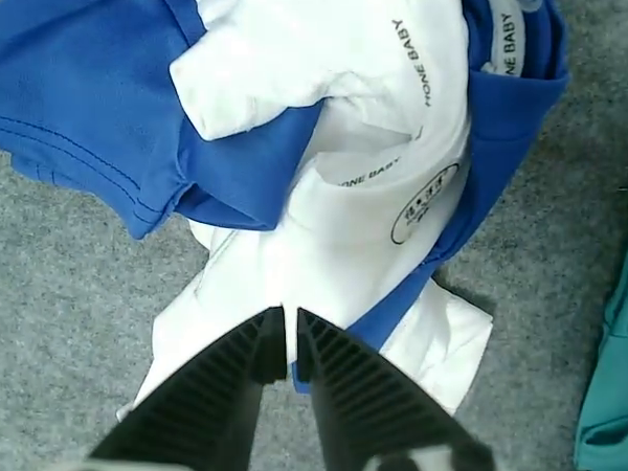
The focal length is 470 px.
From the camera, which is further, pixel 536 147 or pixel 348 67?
pixel 536 147

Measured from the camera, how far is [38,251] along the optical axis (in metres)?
0.238

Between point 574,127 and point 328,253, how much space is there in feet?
0.439

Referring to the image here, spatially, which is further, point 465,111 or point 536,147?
point 536,147

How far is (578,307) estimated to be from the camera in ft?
0.737

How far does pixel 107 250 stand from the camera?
9.28 inches

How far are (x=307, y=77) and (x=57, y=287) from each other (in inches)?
6.91

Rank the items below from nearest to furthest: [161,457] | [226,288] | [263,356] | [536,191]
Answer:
1. [161,457]
2. [263,356]
3. [226,288]
4. [536,191]

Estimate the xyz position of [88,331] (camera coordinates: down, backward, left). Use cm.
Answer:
(5.0, -24.5, 11.7)

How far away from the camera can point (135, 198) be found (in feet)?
0.624

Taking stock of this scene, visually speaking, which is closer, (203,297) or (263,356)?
(263,356)

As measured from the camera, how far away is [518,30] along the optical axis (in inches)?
5.80

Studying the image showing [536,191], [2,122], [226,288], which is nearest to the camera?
[226,288]

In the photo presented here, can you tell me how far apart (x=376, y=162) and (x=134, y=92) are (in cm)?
10.0

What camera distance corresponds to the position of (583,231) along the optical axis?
0.218 meters

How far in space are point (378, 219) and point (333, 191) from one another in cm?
1.7

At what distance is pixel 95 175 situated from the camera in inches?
8.01

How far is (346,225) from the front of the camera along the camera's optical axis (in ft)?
0.489

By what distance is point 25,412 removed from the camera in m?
0.256

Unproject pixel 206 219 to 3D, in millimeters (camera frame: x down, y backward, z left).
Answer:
(-6, -183, 42)

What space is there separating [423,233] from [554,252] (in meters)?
0.093

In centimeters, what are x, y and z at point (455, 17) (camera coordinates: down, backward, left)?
(-5.8, -12.6, -3.7)
